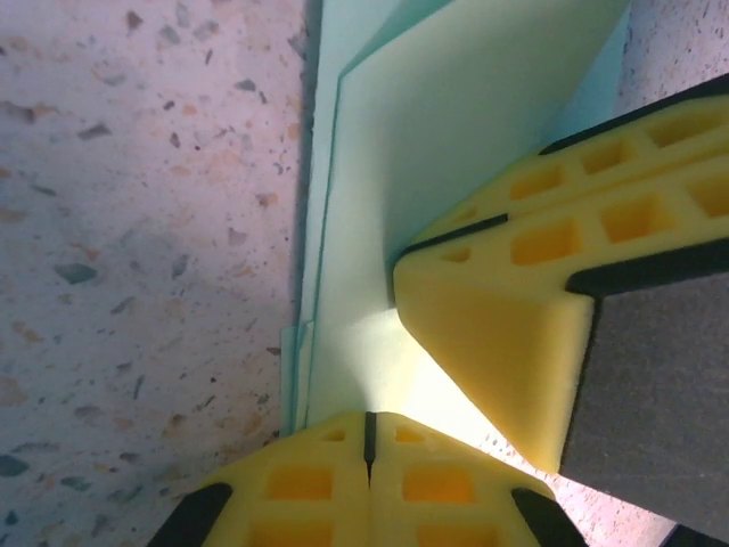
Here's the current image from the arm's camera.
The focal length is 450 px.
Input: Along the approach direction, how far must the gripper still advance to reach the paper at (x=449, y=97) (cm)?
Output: 2.1 centimetres
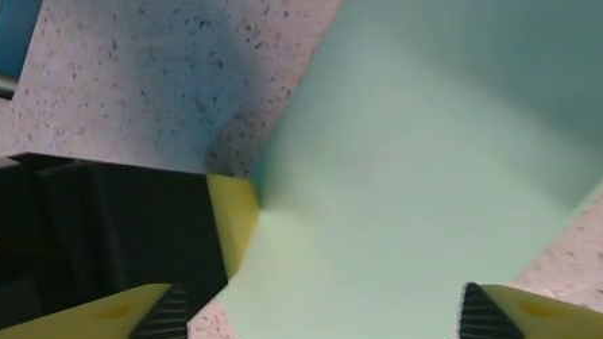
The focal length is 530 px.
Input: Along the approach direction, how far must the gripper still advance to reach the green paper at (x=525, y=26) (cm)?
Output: 7.2 centimetres
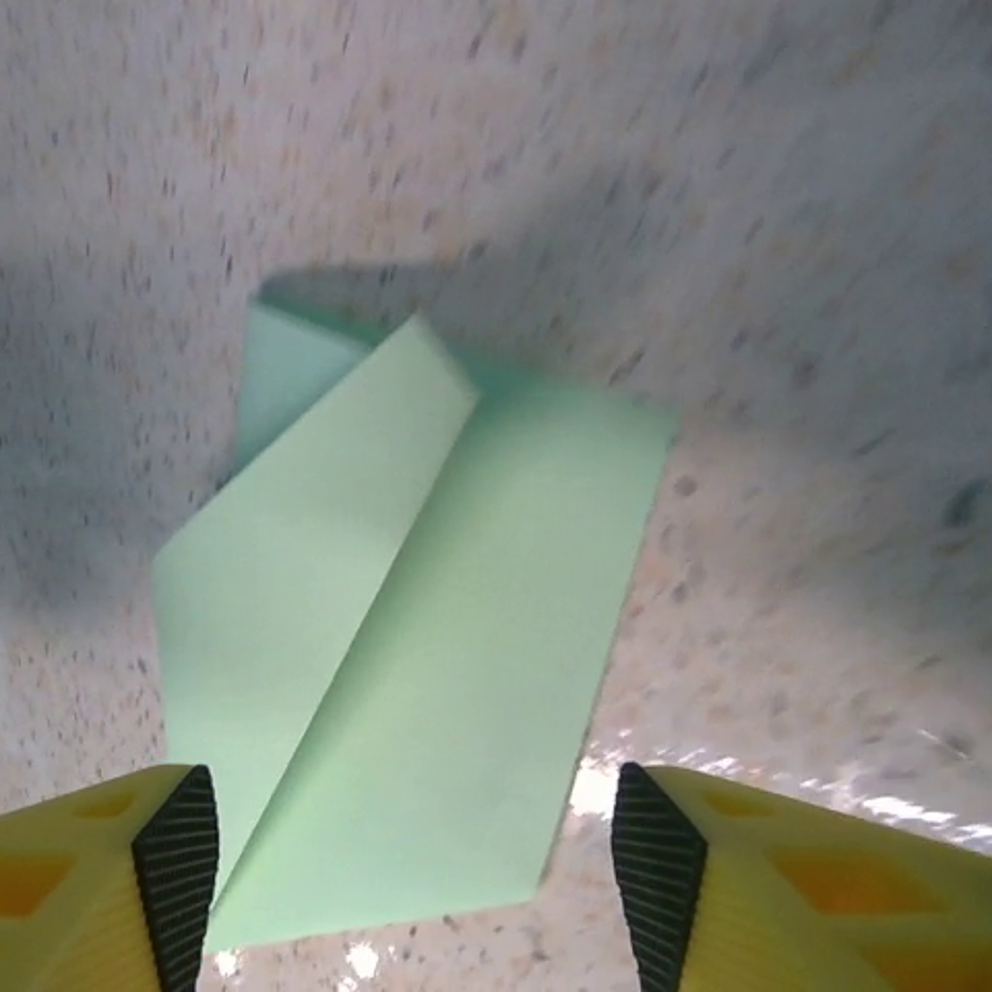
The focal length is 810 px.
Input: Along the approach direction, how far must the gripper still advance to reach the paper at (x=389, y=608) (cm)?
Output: 7.0 centimetres
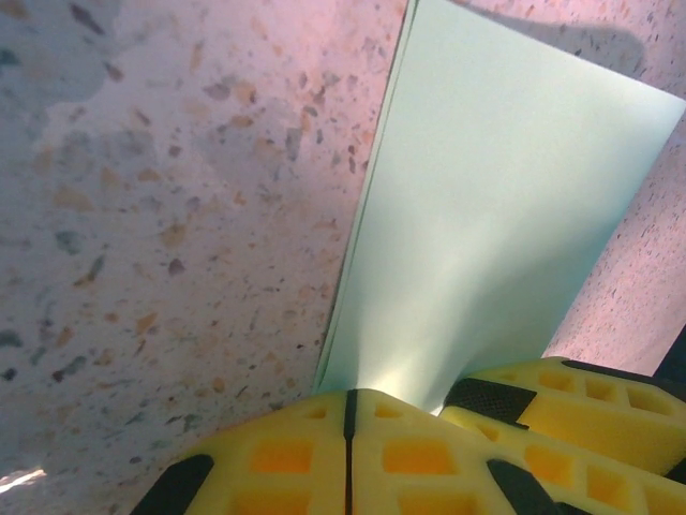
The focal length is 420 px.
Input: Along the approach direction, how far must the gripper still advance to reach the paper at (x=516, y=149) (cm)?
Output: 2.3 centimetres
